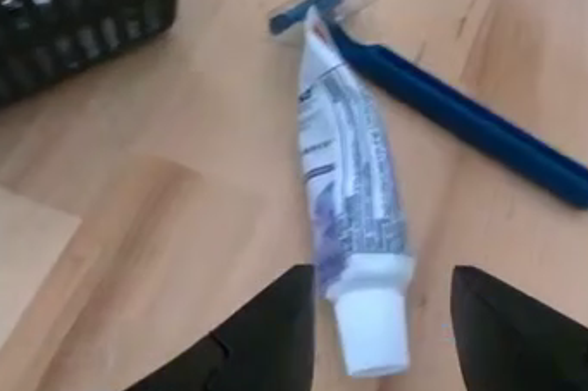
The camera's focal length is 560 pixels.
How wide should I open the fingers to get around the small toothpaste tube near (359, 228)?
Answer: Around 0.024 meters across.
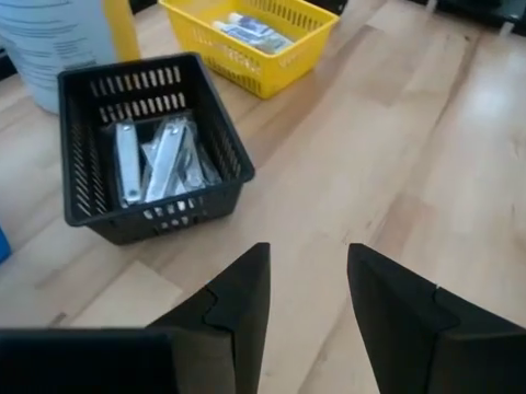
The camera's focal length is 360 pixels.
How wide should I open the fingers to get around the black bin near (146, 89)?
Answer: Around 0.111 meters across.
